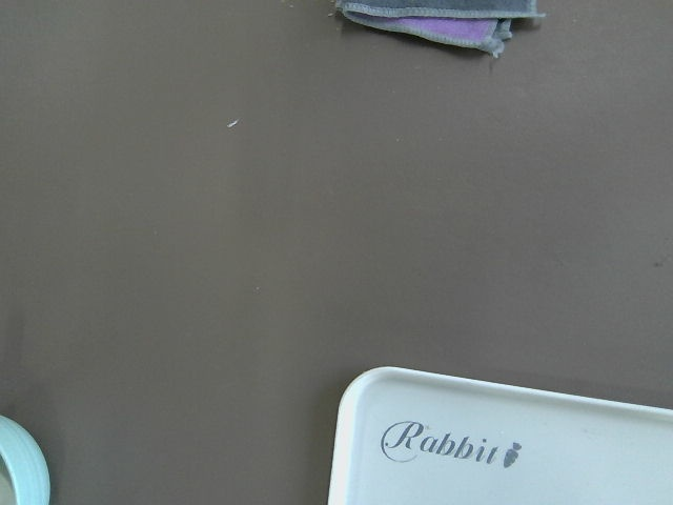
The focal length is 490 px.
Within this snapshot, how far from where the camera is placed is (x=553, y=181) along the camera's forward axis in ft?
1.034

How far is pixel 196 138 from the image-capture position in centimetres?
37.4

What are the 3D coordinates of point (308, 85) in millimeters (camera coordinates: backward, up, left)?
(-357, 121, 21)

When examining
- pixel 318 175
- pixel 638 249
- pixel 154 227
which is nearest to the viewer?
pixel 638 249

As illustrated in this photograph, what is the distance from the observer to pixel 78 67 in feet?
1.321

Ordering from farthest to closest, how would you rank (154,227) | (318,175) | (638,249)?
(154,227)
(318,175)
(638,249)

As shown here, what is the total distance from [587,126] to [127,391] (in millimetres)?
376

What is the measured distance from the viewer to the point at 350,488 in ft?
1.066

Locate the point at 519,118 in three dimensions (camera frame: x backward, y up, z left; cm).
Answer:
(-32.2, 8.8, -12.1)

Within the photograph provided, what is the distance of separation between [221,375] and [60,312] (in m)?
0.147

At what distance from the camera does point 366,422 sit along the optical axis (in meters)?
0.327

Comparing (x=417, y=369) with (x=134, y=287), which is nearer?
(x=417, y=369)

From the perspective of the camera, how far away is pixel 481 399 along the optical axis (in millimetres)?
313

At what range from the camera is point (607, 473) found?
0.294 m

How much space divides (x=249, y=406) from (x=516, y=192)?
0.237 meters

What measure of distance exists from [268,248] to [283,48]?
150 mm

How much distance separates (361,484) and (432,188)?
20.5cm

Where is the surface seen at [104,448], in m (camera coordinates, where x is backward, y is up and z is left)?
(-0.372, -0.152, 0.179)

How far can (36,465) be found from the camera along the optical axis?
0.347m

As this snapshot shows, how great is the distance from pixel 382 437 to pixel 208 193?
0.706ft

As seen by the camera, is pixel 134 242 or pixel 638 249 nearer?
pixel 638 249

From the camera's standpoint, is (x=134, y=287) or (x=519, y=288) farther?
(x=134, y=287)

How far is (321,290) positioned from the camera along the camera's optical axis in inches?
13.52
